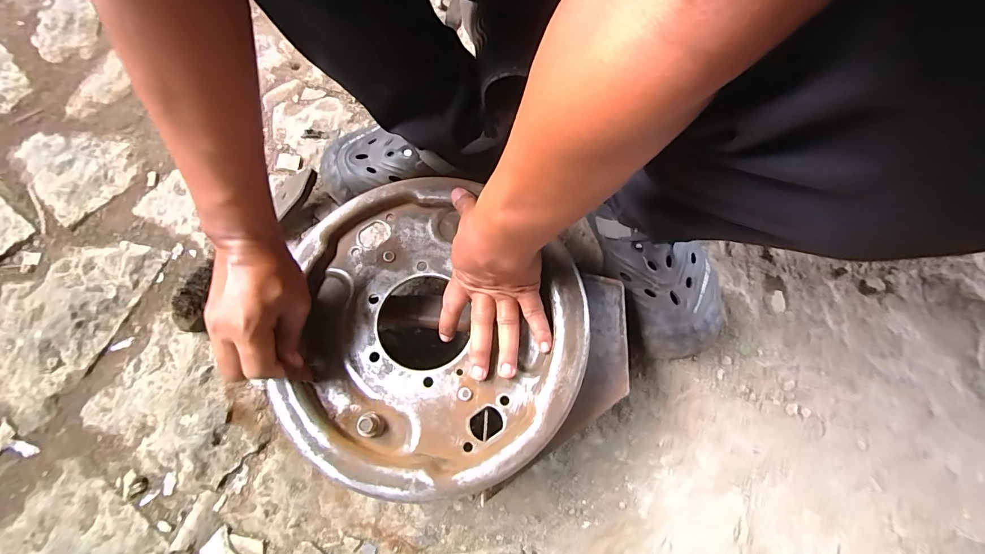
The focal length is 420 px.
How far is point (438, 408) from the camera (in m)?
0.381
